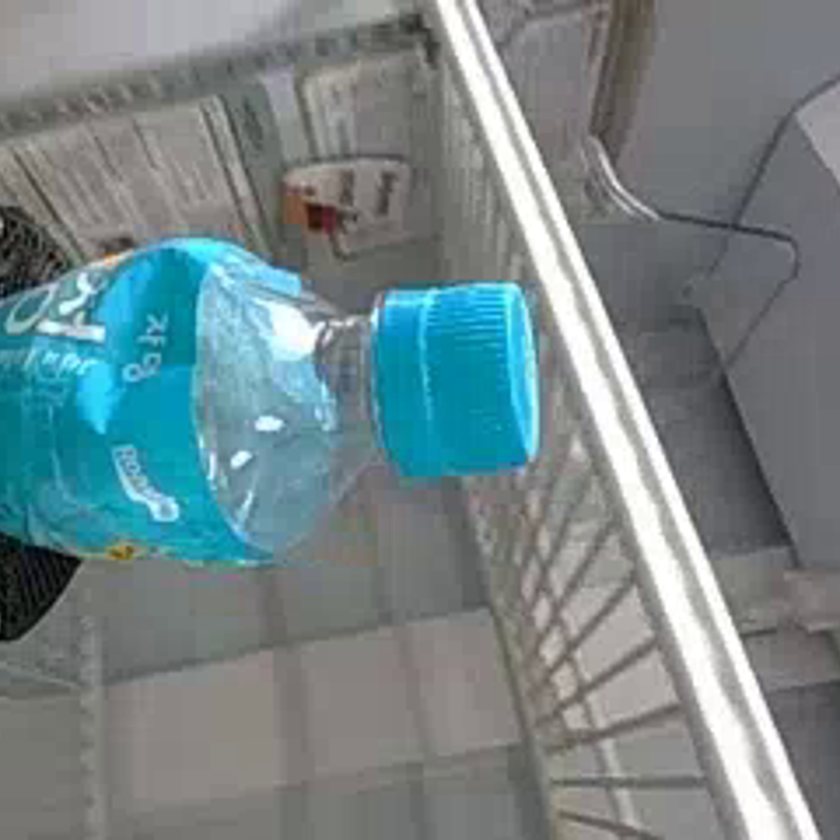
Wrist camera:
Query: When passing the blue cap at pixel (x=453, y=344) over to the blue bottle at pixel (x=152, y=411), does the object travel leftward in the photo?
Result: Yes
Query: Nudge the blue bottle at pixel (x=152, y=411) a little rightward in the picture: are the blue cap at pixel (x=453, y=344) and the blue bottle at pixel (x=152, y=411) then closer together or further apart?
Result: Closer together
